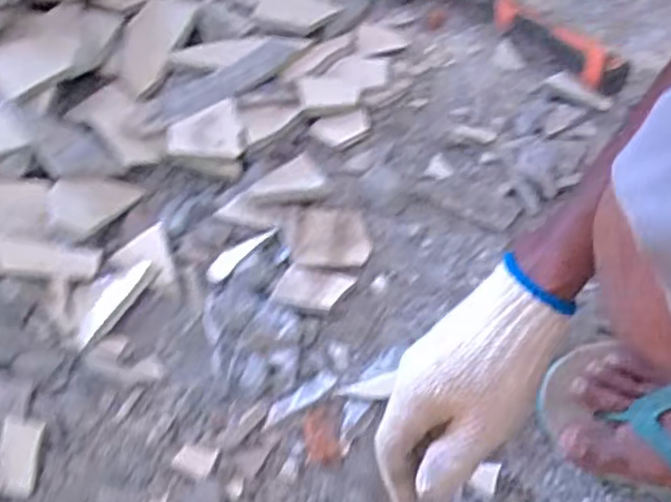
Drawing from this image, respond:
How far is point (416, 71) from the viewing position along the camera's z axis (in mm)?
726

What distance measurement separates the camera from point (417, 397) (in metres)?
0.42

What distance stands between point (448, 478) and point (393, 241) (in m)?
0.26

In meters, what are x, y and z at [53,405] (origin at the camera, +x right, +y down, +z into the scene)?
(-0.237, 0.130, 0.568)

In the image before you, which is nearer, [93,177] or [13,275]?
[13,275]

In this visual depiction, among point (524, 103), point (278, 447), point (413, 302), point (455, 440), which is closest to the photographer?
point (455, 440)

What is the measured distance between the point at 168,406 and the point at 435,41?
45.9cm

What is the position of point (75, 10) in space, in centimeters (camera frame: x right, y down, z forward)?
(-27.7, -25.6, 73.5)

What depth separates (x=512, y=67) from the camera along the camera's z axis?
73.1 centimetres

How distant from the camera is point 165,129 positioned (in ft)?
2.20

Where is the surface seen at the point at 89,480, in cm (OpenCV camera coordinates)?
(-19.9, 18.6, 54.8)

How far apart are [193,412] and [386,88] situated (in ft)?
1.22

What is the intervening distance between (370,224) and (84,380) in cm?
29.0

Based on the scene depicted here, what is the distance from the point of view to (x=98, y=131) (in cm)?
67.3

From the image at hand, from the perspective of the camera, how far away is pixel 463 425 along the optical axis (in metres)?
0.41

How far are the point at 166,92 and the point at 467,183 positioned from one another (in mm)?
306

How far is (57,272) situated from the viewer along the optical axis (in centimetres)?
59.8

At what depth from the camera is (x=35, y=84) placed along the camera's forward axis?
64.0 cm

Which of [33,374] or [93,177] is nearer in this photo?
[33,374]

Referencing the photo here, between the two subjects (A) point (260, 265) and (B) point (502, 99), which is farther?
(B) point (502, 99)

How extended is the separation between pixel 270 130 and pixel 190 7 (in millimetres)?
180

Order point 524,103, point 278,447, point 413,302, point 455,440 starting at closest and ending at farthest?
point 455,440 < point 278,447 < point 413,302 < point 524,103

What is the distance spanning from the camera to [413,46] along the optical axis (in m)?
0.73
